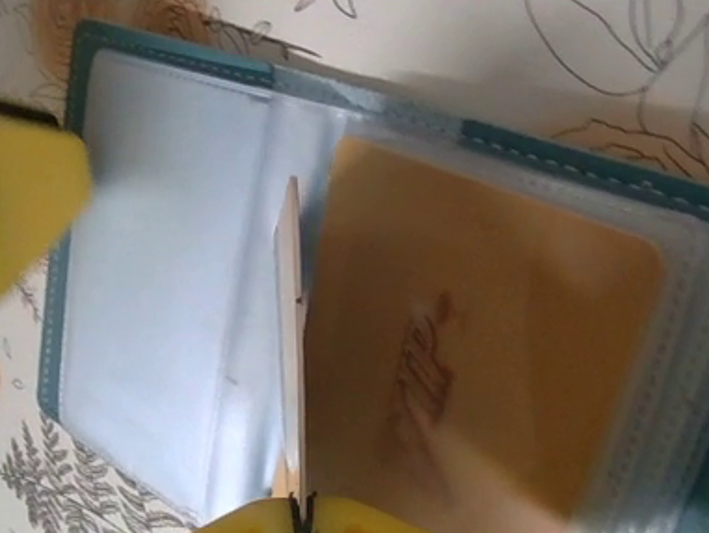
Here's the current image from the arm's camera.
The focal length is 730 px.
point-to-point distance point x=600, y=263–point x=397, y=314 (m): 0.03
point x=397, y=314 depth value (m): 0.12
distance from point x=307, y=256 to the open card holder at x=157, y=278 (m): 0.04
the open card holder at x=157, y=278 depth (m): 0.16
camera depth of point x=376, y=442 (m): 0.13
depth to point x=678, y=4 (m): 0.10
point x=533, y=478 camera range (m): 0.11
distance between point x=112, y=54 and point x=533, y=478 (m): 0.12
